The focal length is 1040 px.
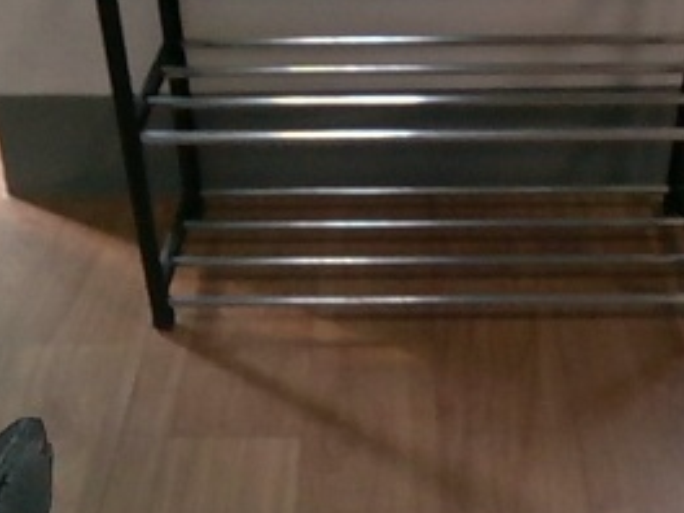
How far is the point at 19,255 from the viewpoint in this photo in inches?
40.58

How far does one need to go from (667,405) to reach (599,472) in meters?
0.095

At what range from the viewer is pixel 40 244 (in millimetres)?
1048

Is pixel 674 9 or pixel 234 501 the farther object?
pixel 674 9

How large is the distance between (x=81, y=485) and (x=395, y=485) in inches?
9.05

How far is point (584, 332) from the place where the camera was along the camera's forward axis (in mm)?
890

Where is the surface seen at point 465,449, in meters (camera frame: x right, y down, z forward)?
(0.094, 0.146, 0.784)

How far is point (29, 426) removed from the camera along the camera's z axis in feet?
0.321

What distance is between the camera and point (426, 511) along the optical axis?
0.740 metres

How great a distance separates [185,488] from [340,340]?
20.0 cm

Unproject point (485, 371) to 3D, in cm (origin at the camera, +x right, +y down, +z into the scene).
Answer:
(12.0, 9.6, 85.8)

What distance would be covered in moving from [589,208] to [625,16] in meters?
0.200

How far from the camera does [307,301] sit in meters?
0.930

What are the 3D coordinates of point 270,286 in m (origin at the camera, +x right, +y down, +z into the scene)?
(-0.065, 0.027, 0.968)

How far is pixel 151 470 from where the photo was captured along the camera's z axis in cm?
78.2

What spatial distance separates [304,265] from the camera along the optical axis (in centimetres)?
97.0

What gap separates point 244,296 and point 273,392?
13.5 centimetres

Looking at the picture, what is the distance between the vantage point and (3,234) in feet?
3.495

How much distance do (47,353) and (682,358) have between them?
539 mm
